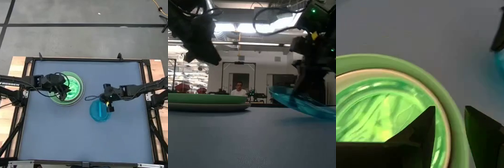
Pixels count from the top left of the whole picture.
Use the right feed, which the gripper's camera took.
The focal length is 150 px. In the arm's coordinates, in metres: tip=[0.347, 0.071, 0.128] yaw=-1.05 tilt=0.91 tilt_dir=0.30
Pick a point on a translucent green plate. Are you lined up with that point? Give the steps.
Translucent green plate: pixel (378, 117)
Where the gripper would land if lowered vertically: (416, 143)
Gap right in the picture: about -0.060 m
Gap up in the picture: about 0.029 m
Picture right, in the arm's axes = (cos(yaw), sin(yaw)) = (cos(-1.05), sin(-1.05)) = (0.498, -0.867)
Picture up, in the arm's axes = (-sin(yaw), cos(yaw)) = (0.867, 0.498)
Move = gap right * picture right + gap up * picture up = -0.060 * (0.498, -0.867) + 0.029 * (0.867, 0.498) = (-0.005, 0.066) m
Target = tip + move = (0.347, 0.071) + (-0.005, 0.066) = (0.342, 0.137) m
Distance to move = sqrt((-0.005)^2 + 0.066^2) = 0.066 m
Lined up (within 0.02 m)? 0.066 >= 0.02, so no
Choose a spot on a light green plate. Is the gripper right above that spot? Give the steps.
Light green plate: pixel (443, 100)
Where the gripper would land if lowered vertically: (416, 143)
Gap right in the picture: about 0.032 m
Gap up in the picture: about 0.059 m
Picture right, in the arm's axes = (cos(yaw), sin(yaw)) = (cos(-1.05), sin(-1.05)) = (0.498, -0.867)
Picture up, in the arm's axes = (-sin(yaw), cos(yaw)) = (0.867, 0.498)
Move = gap right * picture right + gap up * picture up = 0.032 * (0.498, -0.867) + 0.059 * (0.867, 0.498) = (0.067, 0.002) m
Target = tip + move = (0.347, 0.071) + (0.067, 0.002) = (0.414, 0.073) m
Distance to move = sqrt(0.067^2 + 0.002^2) = 0.067 m
Lined up (within 0.02 m)? 0.067 >= 0.02, so no
